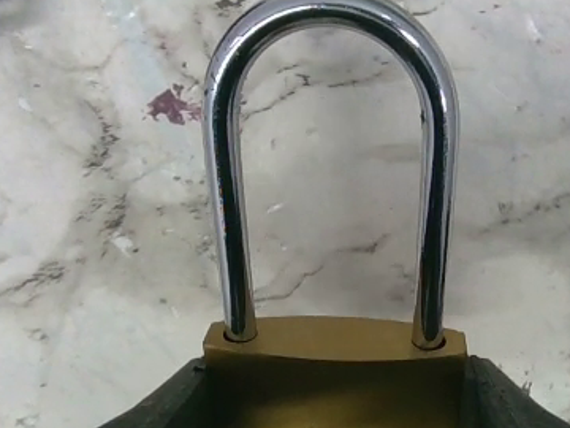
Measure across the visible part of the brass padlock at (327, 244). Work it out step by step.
Real span: about 4.7 cm
Edges: (216, 245), (446, 243)
Apparent span = sqrt((446 - 216)^2 + (245 - 243)^2) = 230 px
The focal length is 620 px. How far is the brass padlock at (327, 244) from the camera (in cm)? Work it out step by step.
Depth = focal length * real span / apparent span = 620 * 4.7 / 230 = 12.7 cm
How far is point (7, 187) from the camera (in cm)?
17.6
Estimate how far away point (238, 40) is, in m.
0.10
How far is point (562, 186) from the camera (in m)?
0.16
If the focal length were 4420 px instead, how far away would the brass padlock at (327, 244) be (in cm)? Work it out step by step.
Depth = focal length * real span / apparent span = 4420 * 4.7 / 230 = 90.3 cm
